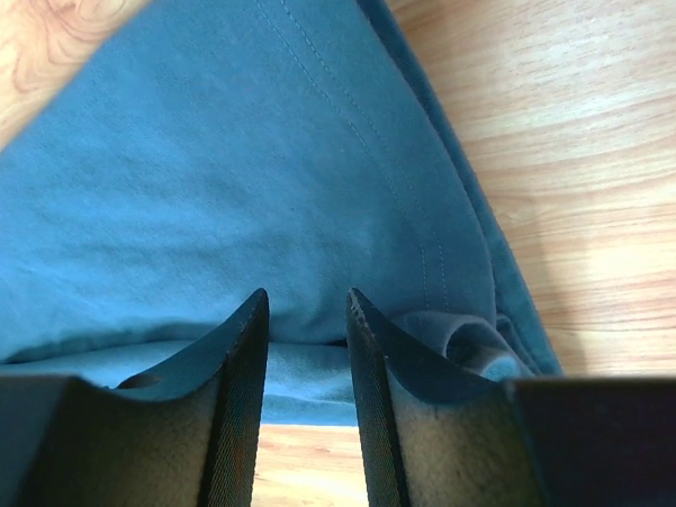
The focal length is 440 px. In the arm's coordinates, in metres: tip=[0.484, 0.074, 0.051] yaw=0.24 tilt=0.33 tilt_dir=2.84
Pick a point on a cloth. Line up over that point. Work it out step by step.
Cloth: at (254, 138)
Where the gripper would land: (325, 250)
Offset right in the picture ≈ -0.024 m
Offset up in the picture ≈ 0.045 m
Picture right, in the arm's axes = (cos(yaw), sin(yaw)) = (cos(0.24), sin(0.24)) = (0.971, 0.238)
Picture up, in the arm's axes = (-sin(yaw), cos(yaw)) = (-0.238, 0.971)
Move = offset right * picture right + offset up * picture up = -0.024 * (0.971, 0.238) + 0.045 * (-0.238, 0.971) = (-0.034, 0.038) m
Target = tip + move = (0.484, 0.074) + (-0.034, 0.038) = (0.450, 0.112) m
Distance to move = sqrt((-0.034)^2 + 0.038^2) = 0.051 m
Already lined up (within 0.02 m)? 0.051 >= 0.02, so no
